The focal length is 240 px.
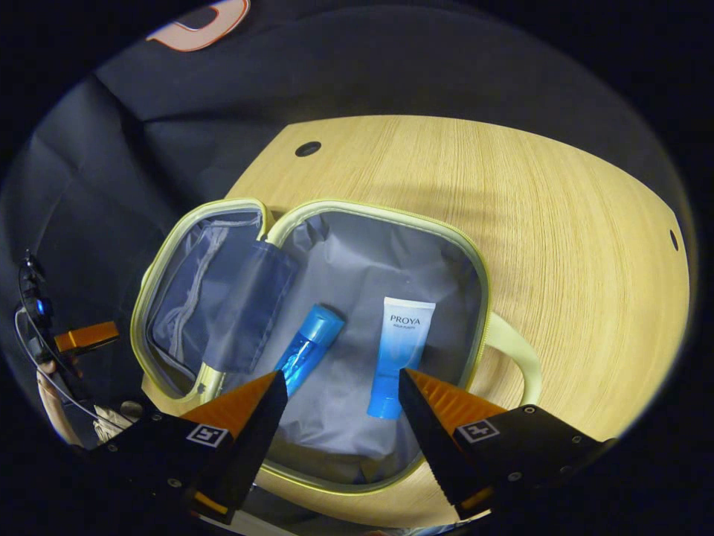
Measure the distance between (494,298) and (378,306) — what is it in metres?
0.13

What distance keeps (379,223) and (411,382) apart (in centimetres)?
16.2

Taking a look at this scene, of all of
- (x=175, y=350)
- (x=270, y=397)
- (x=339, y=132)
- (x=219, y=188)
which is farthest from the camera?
(x=219, y=188)

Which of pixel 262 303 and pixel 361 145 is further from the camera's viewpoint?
pixel 361 145

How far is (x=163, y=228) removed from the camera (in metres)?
0.61

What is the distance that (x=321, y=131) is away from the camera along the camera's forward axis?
431 mm

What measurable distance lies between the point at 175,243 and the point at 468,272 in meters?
0.43

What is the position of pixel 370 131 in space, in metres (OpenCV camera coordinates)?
(0.033, -0.295, 0.388)

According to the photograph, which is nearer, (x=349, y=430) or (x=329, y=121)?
(x=349, y=430)

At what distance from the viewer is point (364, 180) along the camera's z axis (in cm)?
34.4

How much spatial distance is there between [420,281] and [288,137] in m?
0.48

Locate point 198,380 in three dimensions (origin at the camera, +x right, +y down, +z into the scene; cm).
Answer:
(-16.0, 13.2, 18.1)

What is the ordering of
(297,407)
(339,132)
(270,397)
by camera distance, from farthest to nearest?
(339,132), (297,407), (270,397)

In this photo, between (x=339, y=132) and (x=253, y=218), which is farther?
(x=339, y=132)

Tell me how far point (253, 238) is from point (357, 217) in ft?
0.53

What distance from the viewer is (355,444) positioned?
178mm

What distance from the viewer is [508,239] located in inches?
9.65

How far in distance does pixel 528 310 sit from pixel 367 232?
0.20m

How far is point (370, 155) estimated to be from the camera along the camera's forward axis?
0.36 metres

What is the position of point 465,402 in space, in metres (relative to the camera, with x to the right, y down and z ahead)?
(0.057, 0.075, 0.093)

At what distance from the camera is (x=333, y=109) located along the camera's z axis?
39.0 centimetres

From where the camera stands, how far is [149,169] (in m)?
0.42

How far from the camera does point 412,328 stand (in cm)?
21.3
